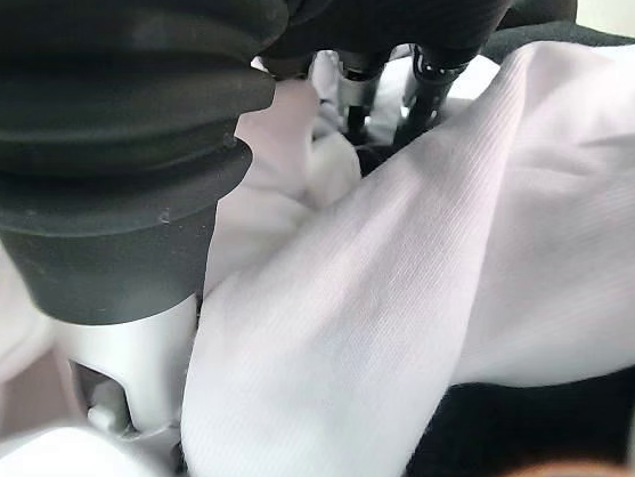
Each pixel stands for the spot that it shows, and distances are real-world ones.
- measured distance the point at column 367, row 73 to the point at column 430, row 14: 3.5 cm
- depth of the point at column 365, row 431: 6.8 cm
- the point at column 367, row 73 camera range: 11.9 cm
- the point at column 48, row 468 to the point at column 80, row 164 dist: 7.5 cm
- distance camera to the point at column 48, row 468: 7.7 cm
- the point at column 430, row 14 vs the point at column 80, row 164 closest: the point at column 80, row 164
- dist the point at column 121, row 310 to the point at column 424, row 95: 10.8 cm
